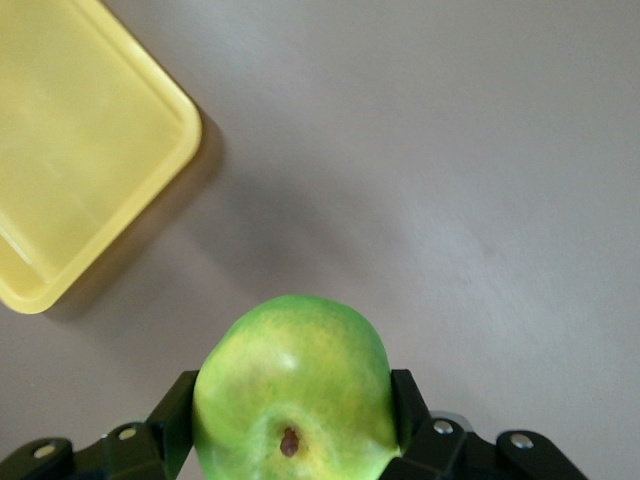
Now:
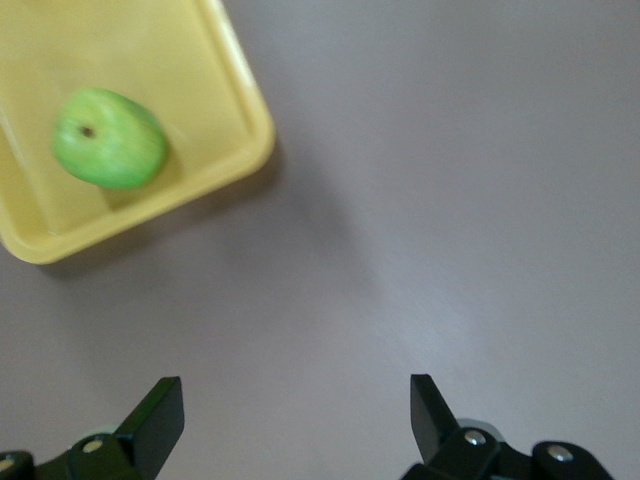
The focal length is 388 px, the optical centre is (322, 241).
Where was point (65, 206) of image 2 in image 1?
[51, 252]
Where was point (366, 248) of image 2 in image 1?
[330, 189]
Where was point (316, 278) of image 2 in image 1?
[294, 235]
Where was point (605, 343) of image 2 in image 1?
[606, 195]
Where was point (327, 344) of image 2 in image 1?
[327, 295]
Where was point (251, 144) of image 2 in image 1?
[186, 131]
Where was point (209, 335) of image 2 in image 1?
[216, 324]
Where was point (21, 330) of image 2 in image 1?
[56, 376]
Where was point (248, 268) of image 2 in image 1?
[229, 249]
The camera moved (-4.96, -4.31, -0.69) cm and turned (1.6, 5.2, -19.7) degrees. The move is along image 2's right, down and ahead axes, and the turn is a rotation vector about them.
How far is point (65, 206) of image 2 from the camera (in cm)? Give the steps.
In image 1: (51, 252)
Lens distortion: small
Without the rotation = (51, 252) rotated by (-1.6, -5.2, 19.7) degrees = (8, 159)
Disparity in x = 8 - 65 = -57 px
Pixels from centre = 8 - 322 = -314 px
Depth = (focal length * move right - pixels from centre * move ahead) / disparity = (388 * (-4.96) - (-314) * (-0.69)) / (-57) = (-1924.48 - 216.66) / (-57) = -2141.14 / (-57) = 37.6 cm
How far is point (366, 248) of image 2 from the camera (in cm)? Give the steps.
In image 1: (330, 189)
Lens distortion: small
Without the rotation = (330, 189) rotated by (-1.6, -5.2, 19.7) degrees = (311, 200)
Disparity in x = 311 - 366 = -55 px
Pixels from centre = 311 - 322 = -11 px
Depth = (focal length * move right - pixels from centre * move ahead) / disparity = (388 * (-4.96) - (-11) * (-0.69)) / (-55) = (-1924.48 - 7.59) / (-55) = -1932.07 / (-55) = 35.1 cm
